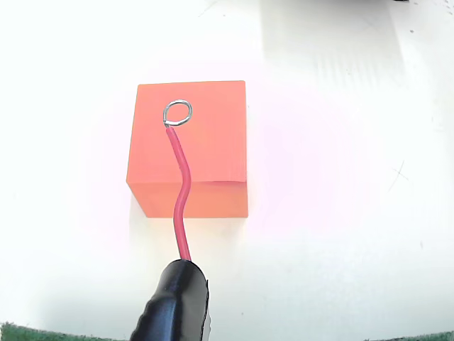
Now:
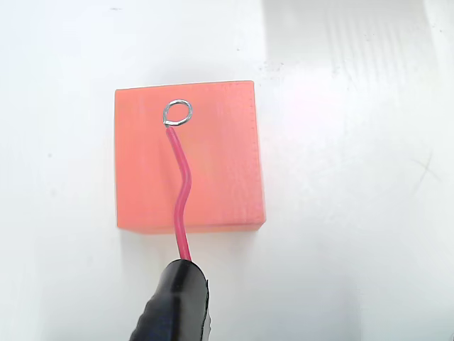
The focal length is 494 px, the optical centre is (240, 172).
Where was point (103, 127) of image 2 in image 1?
[126, 138]
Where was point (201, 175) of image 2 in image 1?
[198, 146]
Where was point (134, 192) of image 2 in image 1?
[144, 158]
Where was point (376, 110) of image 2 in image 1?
[354, 130]
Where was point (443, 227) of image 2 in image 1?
[415, 226]
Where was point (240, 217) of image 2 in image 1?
[226, 179]
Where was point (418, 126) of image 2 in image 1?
[391, 143]
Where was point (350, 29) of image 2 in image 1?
[333, 69]
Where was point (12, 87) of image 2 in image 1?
[53, 105]
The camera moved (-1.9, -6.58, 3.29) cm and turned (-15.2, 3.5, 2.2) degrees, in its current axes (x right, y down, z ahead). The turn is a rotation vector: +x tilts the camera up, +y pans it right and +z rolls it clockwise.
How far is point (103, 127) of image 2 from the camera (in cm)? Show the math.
In image 1: (126, 138)
Lens distortion: too large to triangulate
Estimated depth ≈ 22.1 cm
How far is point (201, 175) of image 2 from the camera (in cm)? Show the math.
In image 1: (198, 146)
Lens distortion: small
Without the rotation = (198, 146) rotated by (15.2, -3.5, -2.2) degrees = (161, 11)
Disparity in y = 11 − 175 = -164 px
Pixels from centre = 11 − 172 = -161 px
Depth = (focal length × move down − pixels from centre × move ahead) / disparity = (494 × (-6.58) − (-161) × 3.29) / (-164) = (-3250.52 − (-529.69)) / (-164) = -2720.83 / (-164) = 16.6 cm
